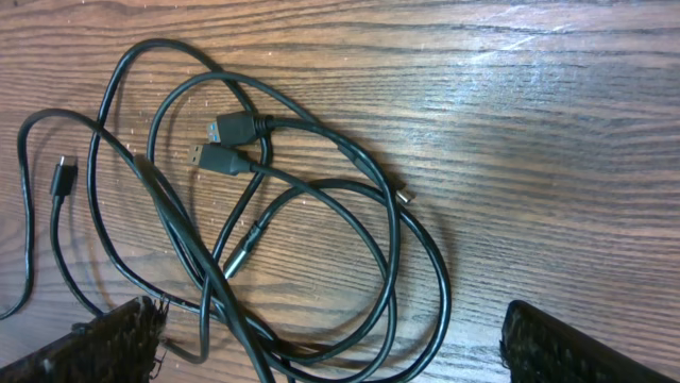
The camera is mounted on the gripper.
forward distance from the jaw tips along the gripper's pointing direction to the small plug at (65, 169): 0.155m
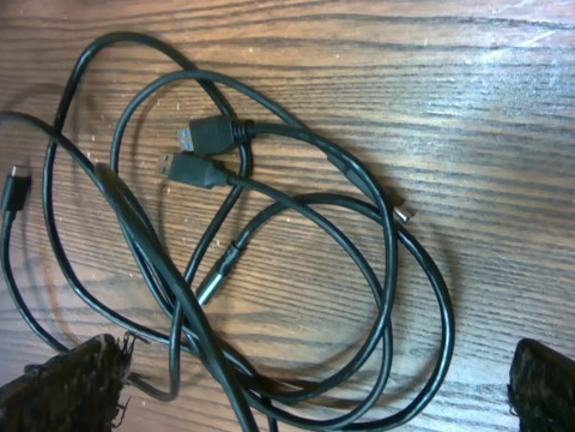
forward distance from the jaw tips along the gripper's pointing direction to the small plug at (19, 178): 0.158m
